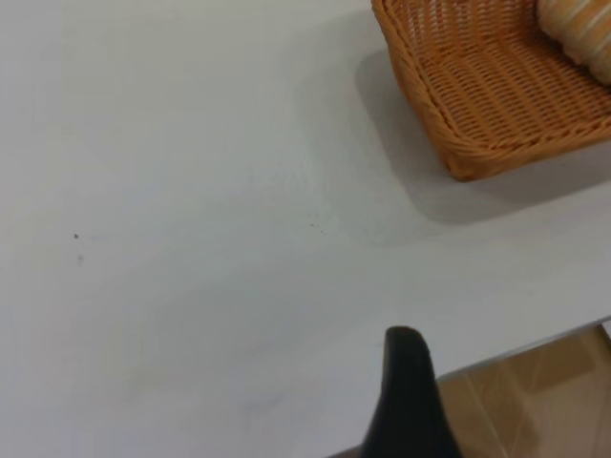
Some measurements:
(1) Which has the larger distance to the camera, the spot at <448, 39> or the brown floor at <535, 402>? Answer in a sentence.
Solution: Between the spot at <448, 39> and the brown floor at <535, 402>, the more distant from the lens is the brown floor at <535, 402>.
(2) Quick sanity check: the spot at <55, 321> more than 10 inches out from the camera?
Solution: Yes.
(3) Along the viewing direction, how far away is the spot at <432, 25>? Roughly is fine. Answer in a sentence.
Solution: Looking through the camera, the spot at <432, 25> is about 54 centimeters away.
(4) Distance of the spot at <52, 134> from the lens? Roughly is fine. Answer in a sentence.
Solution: The spot at <52, 134> sits 51 centimeters from the camera.
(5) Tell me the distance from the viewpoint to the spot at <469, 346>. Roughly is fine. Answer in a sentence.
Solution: The camera is separated from the spot at <469, 346> by 42 centimeters.
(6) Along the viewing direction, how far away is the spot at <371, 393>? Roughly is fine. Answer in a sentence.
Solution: The depth of the spot at <371, 393> is 10 centimeters.
